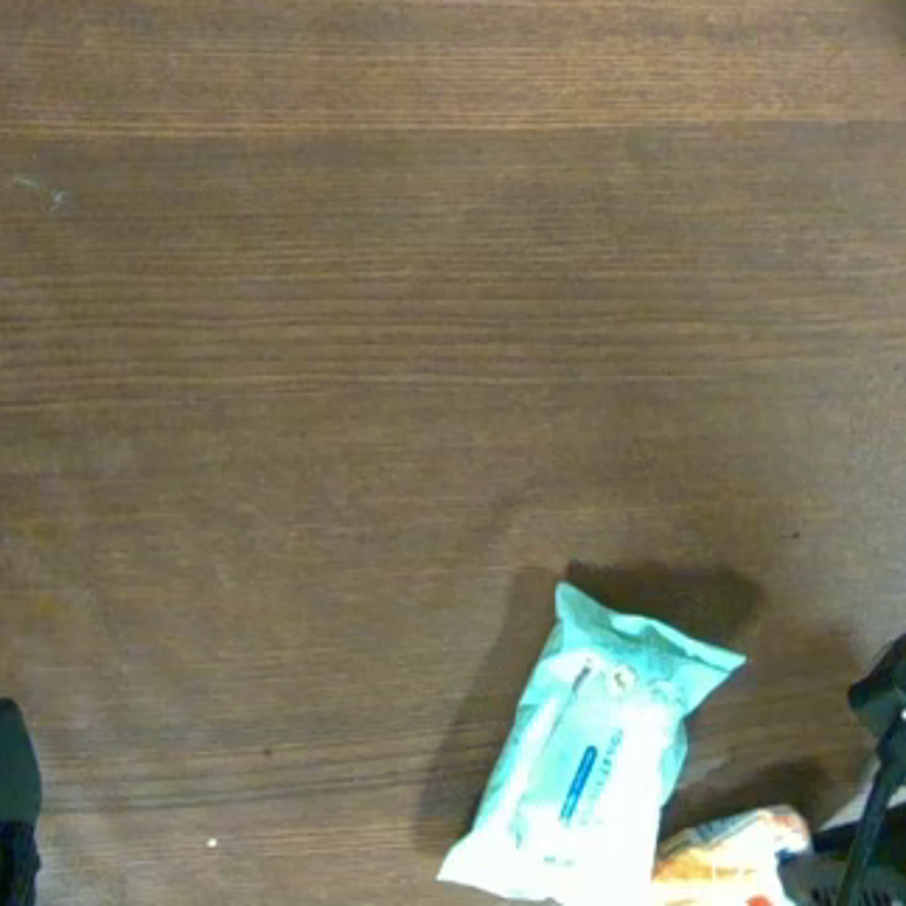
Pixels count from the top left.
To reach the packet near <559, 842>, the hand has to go right.
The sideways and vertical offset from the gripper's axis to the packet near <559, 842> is 1.0 inches right and 8.8 inches down.
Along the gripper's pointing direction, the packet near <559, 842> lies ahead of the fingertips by 6.7 inches.
